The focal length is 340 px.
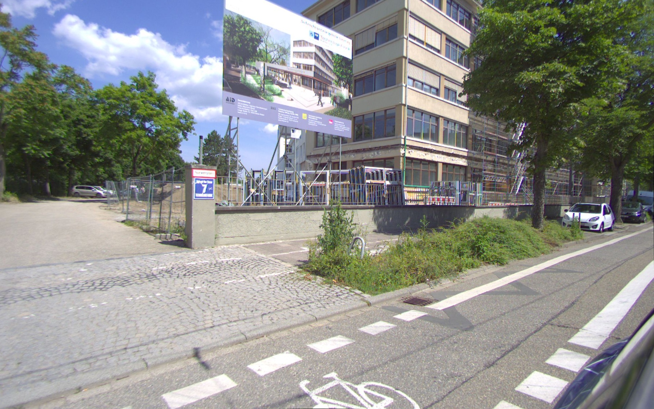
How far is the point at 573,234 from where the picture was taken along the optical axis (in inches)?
510

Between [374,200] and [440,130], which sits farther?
[440,130]

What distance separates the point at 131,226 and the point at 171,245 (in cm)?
637

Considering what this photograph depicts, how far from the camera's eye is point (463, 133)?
1379 inches

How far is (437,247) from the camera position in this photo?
7712 millimetres

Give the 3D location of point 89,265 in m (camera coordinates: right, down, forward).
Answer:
(-4.38, 1.17, 6.35)

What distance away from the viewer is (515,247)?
8.96 meters

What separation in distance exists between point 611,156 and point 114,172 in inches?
2518

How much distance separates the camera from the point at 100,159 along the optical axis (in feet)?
133

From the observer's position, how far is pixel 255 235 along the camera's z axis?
9352mm

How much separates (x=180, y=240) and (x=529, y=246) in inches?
376

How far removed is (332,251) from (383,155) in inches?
941

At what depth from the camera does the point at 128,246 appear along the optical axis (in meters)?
8.22

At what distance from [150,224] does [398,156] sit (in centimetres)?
2107

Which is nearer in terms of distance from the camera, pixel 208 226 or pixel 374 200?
pixel 208 226

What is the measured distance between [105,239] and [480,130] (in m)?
34.7

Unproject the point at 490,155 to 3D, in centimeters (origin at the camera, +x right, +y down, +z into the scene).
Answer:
(1889, -491, 3804)

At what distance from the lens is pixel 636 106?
1906 cm

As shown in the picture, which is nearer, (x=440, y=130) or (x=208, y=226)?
(x=208, y=226)

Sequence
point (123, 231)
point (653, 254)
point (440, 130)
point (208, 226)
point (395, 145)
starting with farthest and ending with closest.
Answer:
point (440, 130) > point (395, 145) > point (123, 231) > point (653, 254) > point (208, 226)

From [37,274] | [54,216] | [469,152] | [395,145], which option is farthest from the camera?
[469,152]

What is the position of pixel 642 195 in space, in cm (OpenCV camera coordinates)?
(2872, -46, 3034)

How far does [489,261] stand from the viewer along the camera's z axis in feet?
26.3
